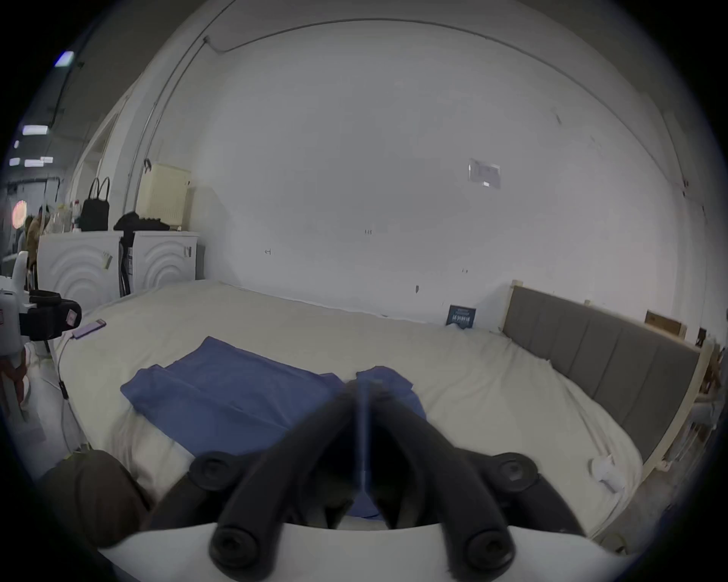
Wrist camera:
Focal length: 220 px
Prompt: What is the distance between the camera and pixel 281,408 (cm)? A rough figure will do.
Response: 38

Prompt: Does pixel 261,254 fall at a range of less than 60 cm from the camera?
Response: No.

Prompt: Given pixel 300,122 and pixel 478,391, return the one closer to the camera.
Response: pixel 478,391

Prompt: Using depth, how far is pixel 300,122 from pixel 229,293 (cm)? A rough figure will do.
Response: 124

Prompt: For pixel 250,171 and pixel 355,321, which is farther from the camera?
Response: pixel 250,171

